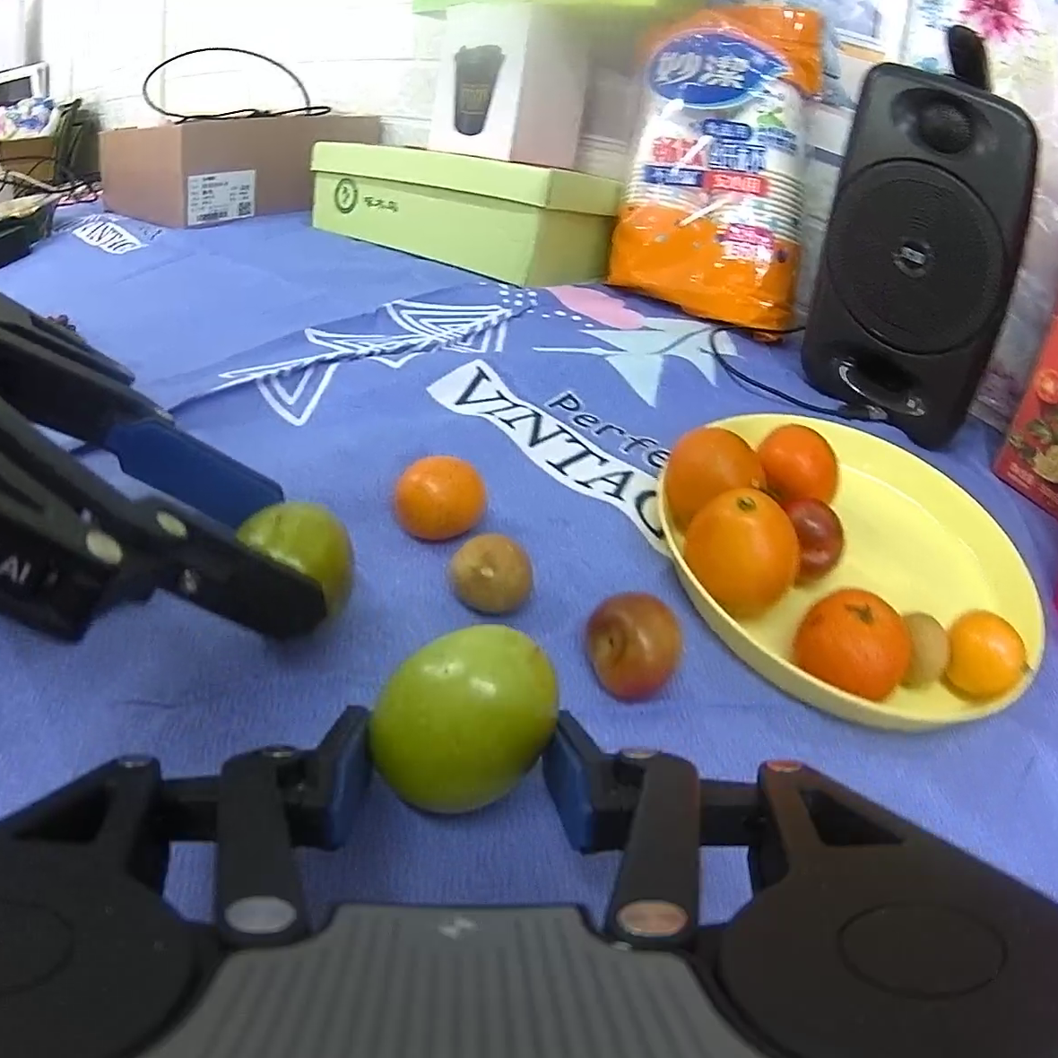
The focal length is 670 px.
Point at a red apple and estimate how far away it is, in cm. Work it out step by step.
Location: (634, 635)
Opposite edges: (616, 596), (654, 692)
Span in the image = √((654 - 616)² + (692 - 596)²) = 103 px
Real span ≈ 3.1 cm
Distance from the camera = focal length × real span / span in the image = 670 × 3.1 / 103 = 20.2 cm
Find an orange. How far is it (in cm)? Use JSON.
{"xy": [743, 554], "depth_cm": 20.4}
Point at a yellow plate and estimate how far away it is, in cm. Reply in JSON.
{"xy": [923, 546], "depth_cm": 25.7}
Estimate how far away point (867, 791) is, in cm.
16.5
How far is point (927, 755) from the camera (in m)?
0.17
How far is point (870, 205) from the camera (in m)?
0.30
